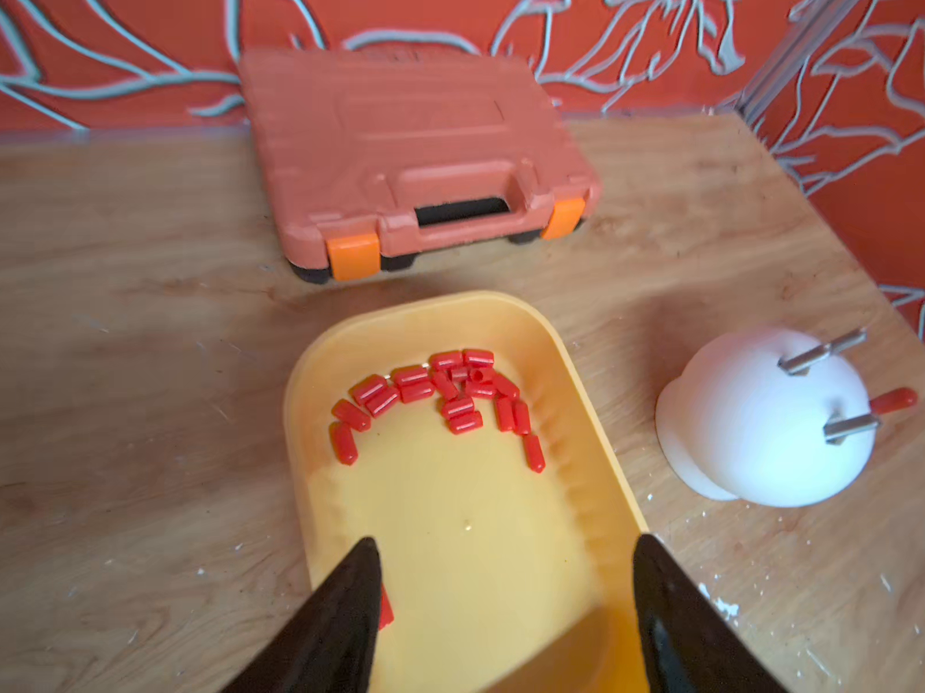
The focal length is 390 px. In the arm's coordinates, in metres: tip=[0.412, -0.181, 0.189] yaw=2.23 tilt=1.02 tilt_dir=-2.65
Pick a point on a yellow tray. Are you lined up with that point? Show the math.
Yellow tray: at (293, 414)
Spot straight below the gripper: (429, 567)
Gap right in the image ≈ -0.081 m
Gap up in the image ≈ 0.063 m
Image right, in the arm's axes = (cos(yaw), sin(yaw)) = (cos(2.23), sin(2.23)) = (-0.612, 0.790)
Image up, in the arm's axes = (-sin(yaw), cos(yaw)) = (-0.790, -0.612)
Move = gap right * image right + gap up * image up = -0.081 * (-0.612, 0.790) + 0.063 * (-0.790, -0.612) = (0.000, -0.103) m
New position = tip + move = (0.412, -0.181) + (0.000, -0.103) = (0.412, -0.284) m
Length of the move = sqrt(0.000^2 + (-0.103)^2) = 0.103 m
Lined up (within 0.02 m)? 0.103 >= 0.02, so no
